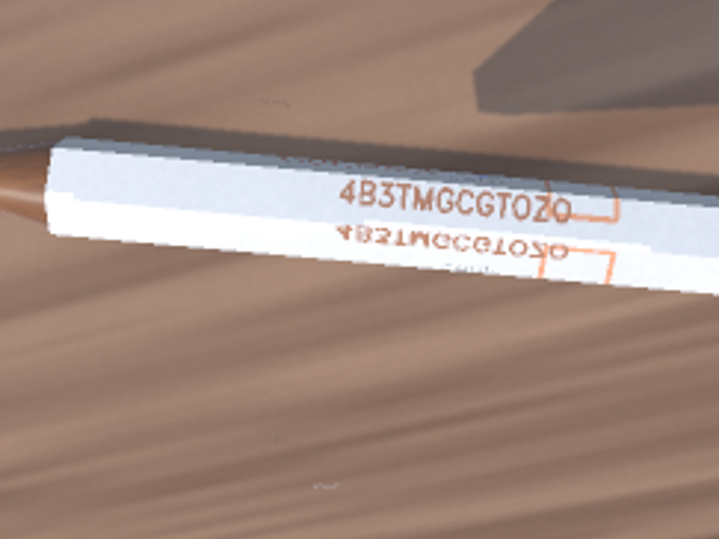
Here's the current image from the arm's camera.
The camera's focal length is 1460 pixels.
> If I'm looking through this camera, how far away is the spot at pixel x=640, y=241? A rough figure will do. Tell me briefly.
Somewhere near 14 centimeters.
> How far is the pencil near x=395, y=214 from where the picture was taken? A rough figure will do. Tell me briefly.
The depth is 14 centimeters.
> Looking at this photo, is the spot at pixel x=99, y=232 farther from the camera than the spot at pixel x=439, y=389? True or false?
False.
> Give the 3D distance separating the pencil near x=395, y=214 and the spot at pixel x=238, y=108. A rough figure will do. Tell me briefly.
About 2 centimeters.
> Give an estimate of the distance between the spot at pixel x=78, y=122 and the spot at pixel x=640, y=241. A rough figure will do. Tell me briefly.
I'd say 6 centimeters.
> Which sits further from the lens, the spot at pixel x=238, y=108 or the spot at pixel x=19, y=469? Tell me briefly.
I'd go with the spot at pixel x=19, y=469.
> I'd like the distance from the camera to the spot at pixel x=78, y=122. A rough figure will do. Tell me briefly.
Maybe 15 centimeters.
